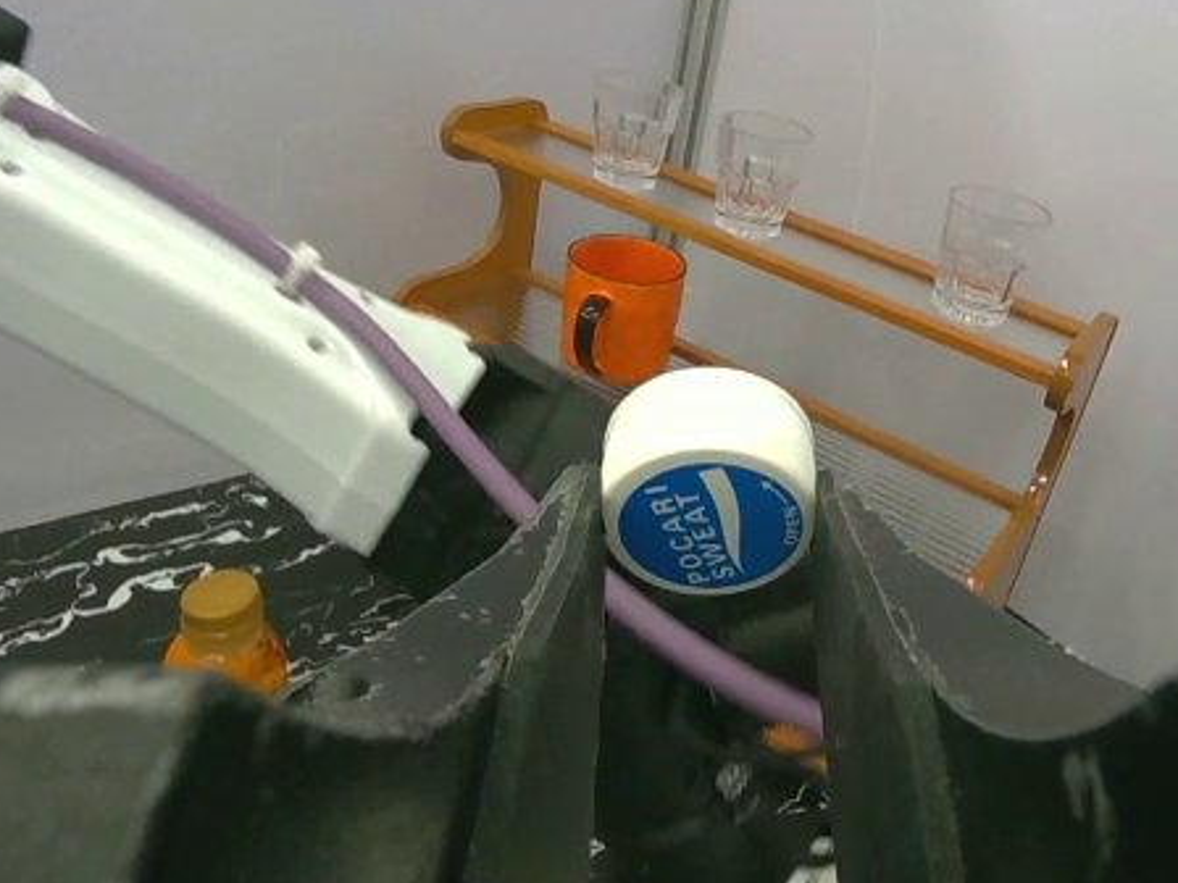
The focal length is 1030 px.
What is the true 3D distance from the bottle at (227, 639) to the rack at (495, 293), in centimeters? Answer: Somewhere around 39.9cm.
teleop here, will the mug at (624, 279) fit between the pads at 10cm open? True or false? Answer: True.
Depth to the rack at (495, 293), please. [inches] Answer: About 34.6in from the camera.
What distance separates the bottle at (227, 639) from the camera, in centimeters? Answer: It's 54.2cm away.
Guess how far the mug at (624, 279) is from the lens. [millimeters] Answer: Looks like 765mm.
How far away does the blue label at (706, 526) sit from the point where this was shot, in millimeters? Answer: 130mm.
